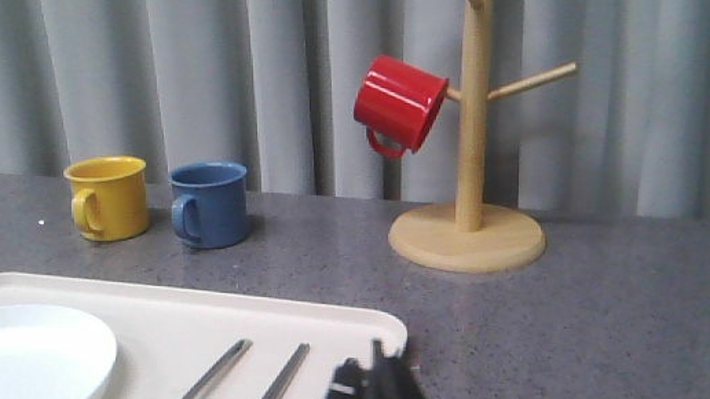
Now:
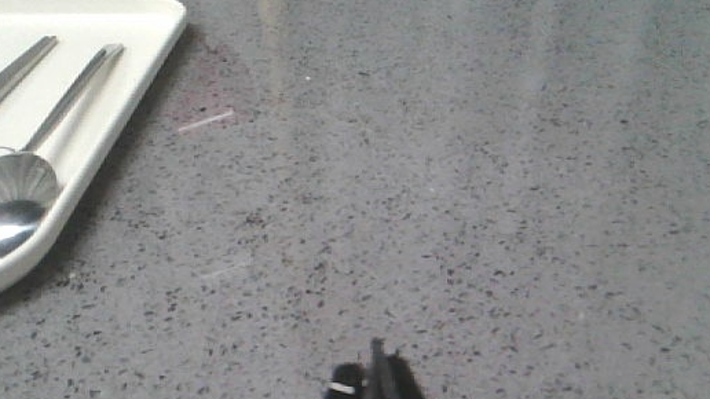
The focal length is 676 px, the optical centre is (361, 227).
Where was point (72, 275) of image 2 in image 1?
out of view
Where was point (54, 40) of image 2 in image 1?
[307, 347]
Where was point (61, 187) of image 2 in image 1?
out of view
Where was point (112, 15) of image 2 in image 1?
[348, 323]
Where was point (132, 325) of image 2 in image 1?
out of view
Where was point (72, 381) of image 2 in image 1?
out of view
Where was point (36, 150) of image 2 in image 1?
out of view
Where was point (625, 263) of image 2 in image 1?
out of view
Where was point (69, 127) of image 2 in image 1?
out of view
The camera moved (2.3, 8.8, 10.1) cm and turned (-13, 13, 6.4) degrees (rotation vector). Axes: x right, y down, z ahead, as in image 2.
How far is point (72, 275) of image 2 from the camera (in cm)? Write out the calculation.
Same point in image 1: out of view, so can't triangulate
Estimated depth ≈ 21.5 cm
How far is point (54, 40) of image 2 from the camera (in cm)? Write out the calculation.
Same point in image 1: (307, 347)
Lens distortion: small
Without the rotation = (307, 347) rotated by (13, -13, -6.4) degrees = (154, 208)
Shift in y = 208 - 40 = 168 px
Pixels from centre = 208 - 227 = -19 px
Depth = (focal length · move down - pixels from centre · move ahead) / shift = (676 · 8.8 - (-19) · 10.1) / 168 = (5948.8 - (-191.9)) / 168 = 6140.7 / 168 = 36.6 cm
